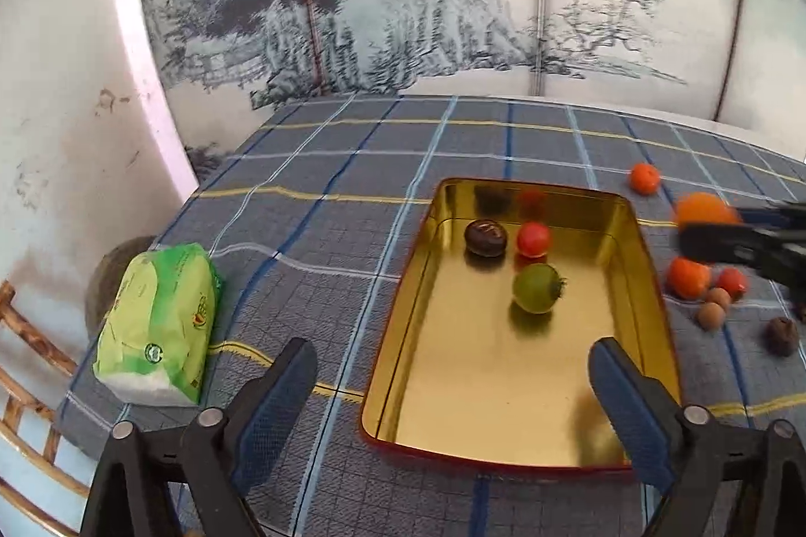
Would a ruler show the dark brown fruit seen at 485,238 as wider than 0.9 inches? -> Yes
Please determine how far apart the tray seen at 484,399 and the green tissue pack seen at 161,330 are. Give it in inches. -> 9.4
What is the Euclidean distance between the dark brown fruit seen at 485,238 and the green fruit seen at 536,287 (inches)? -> 2.8
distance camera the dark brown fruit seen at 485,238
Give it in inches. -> 11.9
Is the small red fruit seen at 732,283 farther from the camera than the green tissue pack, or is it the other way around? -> small red fruit
